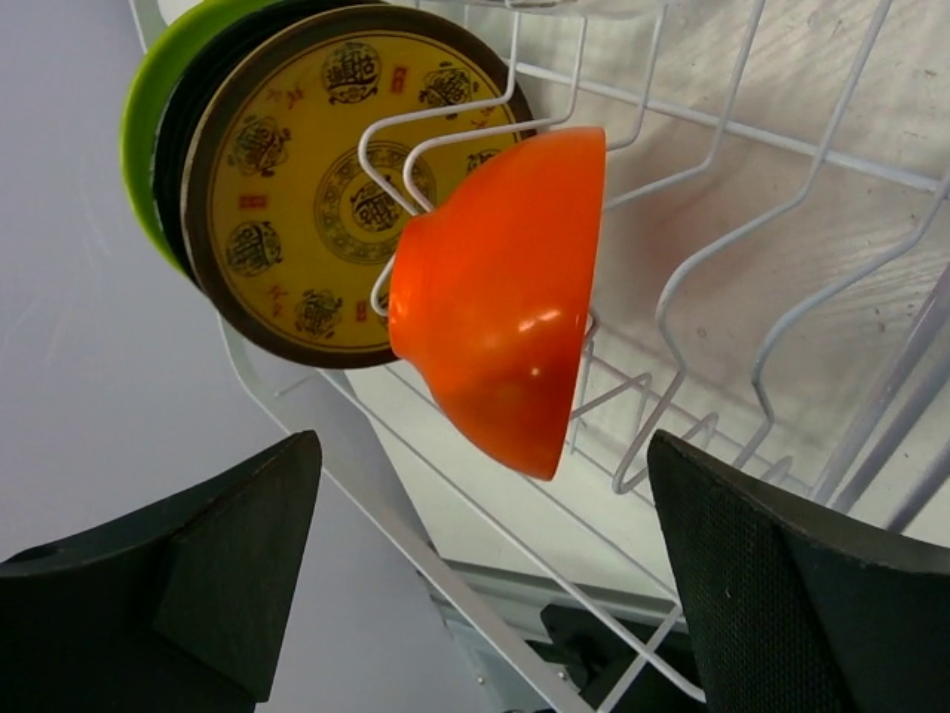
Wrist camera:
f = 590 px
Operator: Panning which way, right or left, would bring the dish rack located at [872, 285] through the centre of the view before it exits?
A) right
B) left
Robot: A) right
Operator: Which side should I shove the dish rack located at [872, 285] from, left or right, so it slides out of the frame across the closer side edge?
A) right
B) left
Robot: B) left
